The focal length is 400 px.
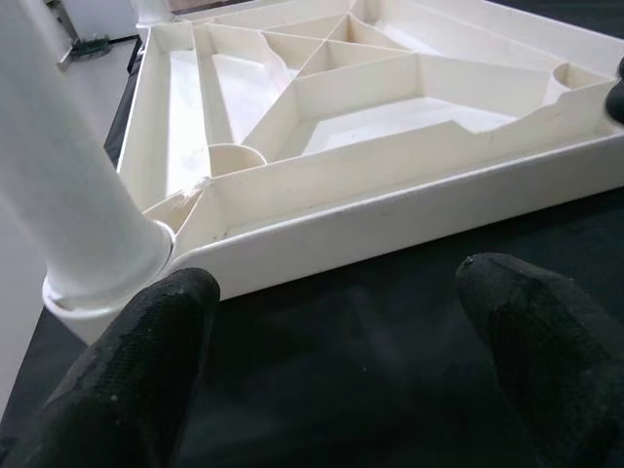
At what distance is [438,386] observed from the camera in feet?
0.47

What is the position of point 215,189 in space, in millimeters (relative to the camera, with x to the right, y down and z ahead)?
(-46, -21, 181)

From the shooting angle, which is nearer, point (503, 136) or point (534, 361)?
point (534, 361)

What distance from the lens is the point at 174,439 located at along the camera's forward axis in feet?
0.23

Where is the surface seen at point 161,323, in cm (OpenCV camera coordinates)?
(-2.9, 1.6, 7.4)

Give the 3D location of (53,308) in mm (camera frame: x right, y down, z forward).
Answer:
(-90, 25, 135)

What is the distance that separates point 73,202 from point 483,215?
15.6 cm

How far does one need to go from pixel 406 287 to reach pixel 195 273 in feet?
0.34

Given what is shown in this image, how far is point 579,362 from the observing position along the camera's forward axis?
0.06 metres

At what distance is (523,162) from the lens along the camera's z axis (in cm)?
15.7

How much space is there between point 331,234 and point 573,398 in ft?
0.35

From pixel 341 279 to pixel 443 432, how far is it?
7.3cm

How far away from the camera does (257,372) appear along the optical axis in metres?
0.15

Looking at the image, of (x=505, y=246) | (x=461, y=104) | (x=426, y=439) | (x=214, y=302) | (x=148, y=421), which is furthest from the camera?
(x=461, y=104)

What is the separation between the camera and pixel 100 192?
0.400ft

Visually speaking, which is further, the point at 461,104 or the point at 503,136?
the point at 461,104

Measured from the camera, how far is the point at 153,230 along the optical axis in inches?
5.74

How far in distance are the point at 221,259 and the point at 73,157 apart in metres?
0.06

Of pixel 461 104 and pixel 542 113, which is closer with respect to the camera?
pixel 542 113

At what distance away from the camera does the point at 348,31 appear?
13.84 inches

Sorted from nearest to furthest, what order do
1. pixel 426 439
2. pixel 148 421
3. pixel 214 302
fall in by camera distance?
pixel 148 421 → pixel 214 302 → pixel 426 439

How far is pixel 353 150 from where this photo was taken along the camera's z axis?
0.19 m

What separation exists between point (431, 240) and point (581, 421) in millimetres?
129
